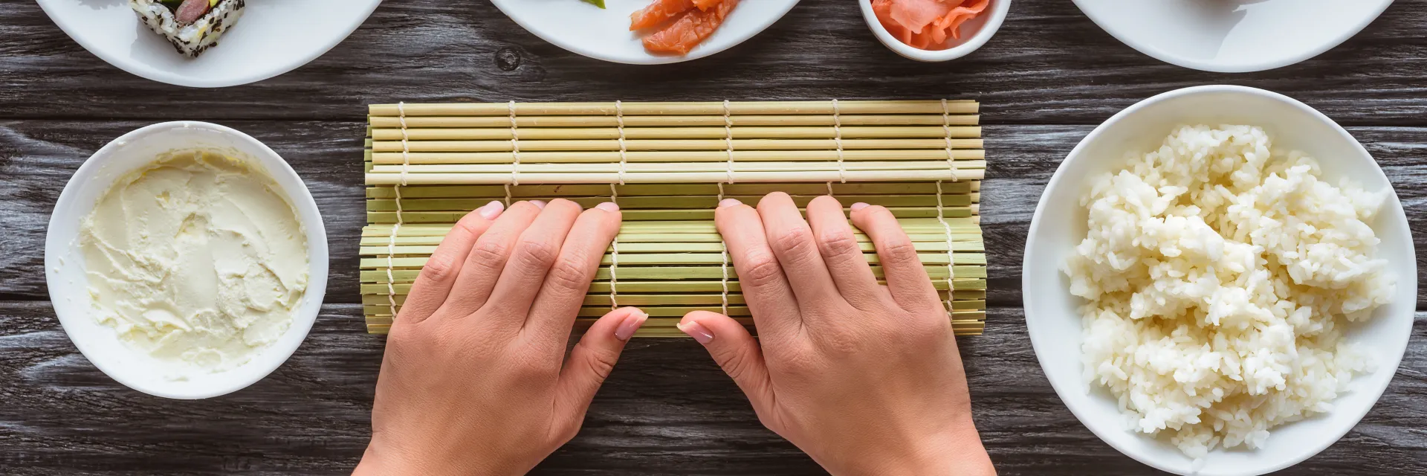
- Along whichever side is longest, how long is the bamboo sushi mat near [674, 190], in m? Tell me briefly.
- Probably 0.24 m.
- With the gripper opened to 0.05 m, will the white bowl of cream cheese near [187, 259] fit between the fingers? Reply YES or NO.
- NO
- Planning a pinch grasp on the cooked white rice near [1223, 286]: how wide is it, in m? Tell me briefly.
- 0.12 m wide.
